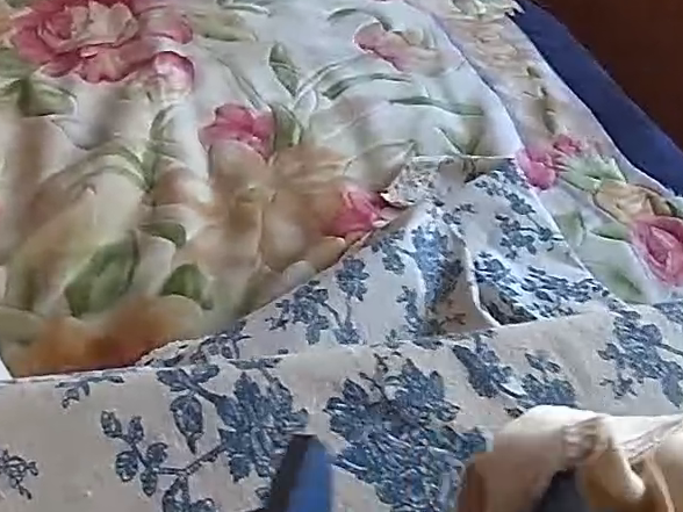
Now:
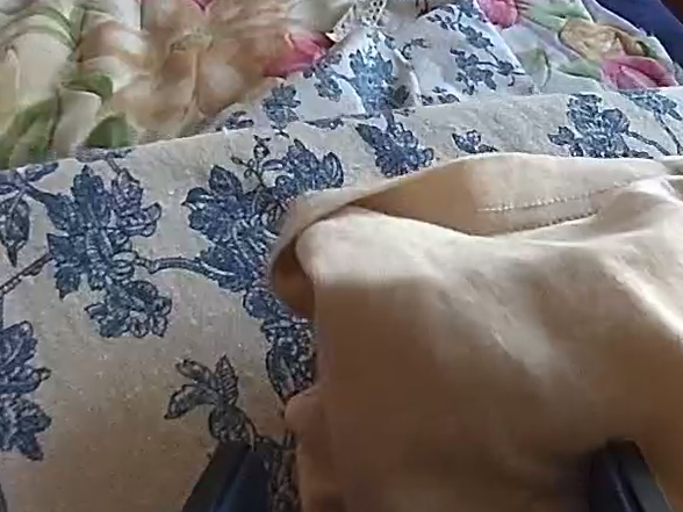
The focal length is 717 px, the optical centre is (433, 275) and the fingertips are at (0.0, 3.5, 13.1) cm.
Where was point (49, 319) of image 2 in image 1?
[227, 498]
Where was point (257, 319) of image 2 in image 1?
[387, 505]
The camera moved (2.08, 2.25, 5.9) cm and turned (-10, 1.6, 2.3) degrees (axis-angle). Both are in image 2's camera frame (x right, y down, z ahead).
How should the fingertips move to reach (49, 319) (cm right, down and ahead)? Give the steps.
In image 1: (227, 498)
Lens distortion: too large to triangulate
Estimated depth ≈ 13.9 cm
Right of the camera ≈ -8.3 cm
Down from the camera ≈ 1.0 cm
From the fingertips = (right, down, depth) - fingertips = (-8.3, 1.0, 13.9) - (0.0, 3.5, 13.1) = (-8.3, -2.5, 0.8) cm
Between the fingers? no
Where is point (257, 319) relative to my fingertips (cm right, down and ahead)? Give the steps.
In image 1: (387, 505)
Lens distortion: small
Corrected for the turn = (387, 505) rotated by (10, -1.6, -2.3) degrees = (375, 375)
Shift in x = 375 - 257 = 118 px
Pixels from centre = 375 - 433 = -58 px
Depth = (focal length * move right - pixels from centre * move ahead) / shift = (717 * 2.08 - (-58) * 5.9) / 118 = (1491.36 - (-342.2)) / 118 = 1833.56 / 118 = 15.5 cm
Right of the camera = (x - centre x) * depth / focal length = (257 - 433) * 15.5 / 717 = -3.8 cm
Down from the camera = (y - centre y) * depth / focal length = (319 - 275) * 15.5 / 717 = 1.0 cm
From the fingertips = (right, down, depth) - fingertips = (-3.8, 1.0, 15.5) - (0.0, 3.5, 13.1) = (-3.8, -2.5, 2.4) cm
Between the fingers? no
